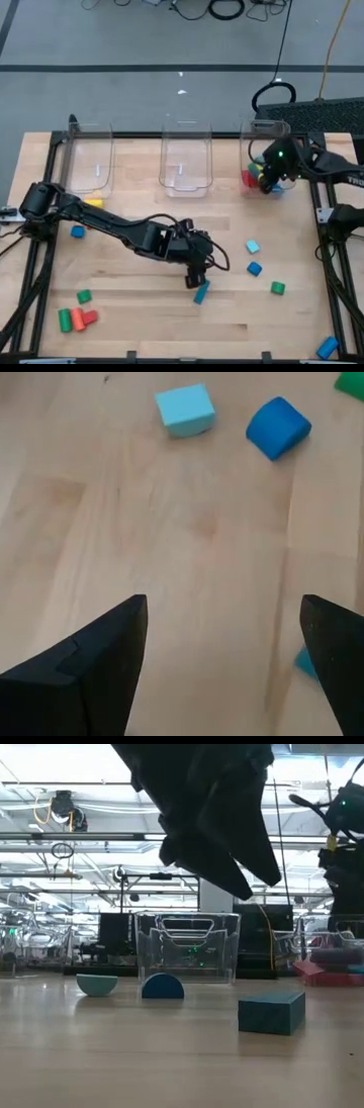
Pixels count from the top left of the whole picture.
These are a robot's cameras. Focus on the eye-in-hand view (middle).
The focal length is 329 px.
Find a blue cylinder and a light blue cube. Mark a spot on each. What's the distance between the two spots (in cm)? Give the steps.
Blue cylinder: pixel (279, 427), depth ≈ 21.8 cm
Light blue cube: pixel (186, 409), depth ≈ 22.5 cm
Difference in the image plane ≈ 6.4 cm
Depth difference = 22.5 - 21.8 = 0.7 cm
Total distance = √(difference in the image plane² + depth difference²) = √(6.4² + 0.7²) = 6.4 cm
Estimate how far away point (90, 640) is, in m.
0.075
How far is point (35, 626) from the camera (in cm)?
19.6
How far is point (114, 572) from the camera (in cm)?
20.6
